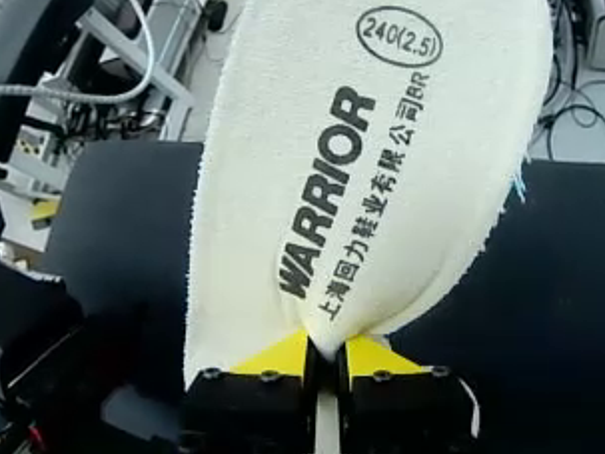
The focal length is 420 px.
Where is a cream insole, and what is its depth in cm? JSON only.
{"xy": [376, 131], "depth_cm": 9.0}
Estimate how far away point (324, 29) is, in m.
0.085
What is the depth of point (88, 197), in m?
0.478
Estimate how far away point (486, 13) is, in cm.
7.8
